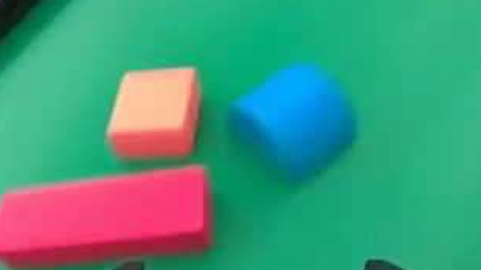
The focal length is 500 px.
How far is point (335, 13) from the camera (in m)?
0.22
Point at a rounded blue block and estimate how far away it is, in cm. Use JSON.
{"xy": [294, 118], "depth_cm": 16.4}
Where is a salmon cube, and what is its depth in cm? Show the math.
Pixel: (157, 110)
Opposite edges: (153, 70), (153, 157)
Size in pixels = 157 - 70 = 87 px
Actual size ~ 3.5 cm
Distance = focal length * actual size / size in pixels = 500 * 3.5 / 87 = 20.1 cm
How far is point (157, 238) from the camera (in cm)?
15.9
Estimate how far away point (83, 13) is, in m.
0.26
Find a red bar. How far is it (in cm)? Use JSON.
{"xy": [101, 213], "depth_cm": 16.5}
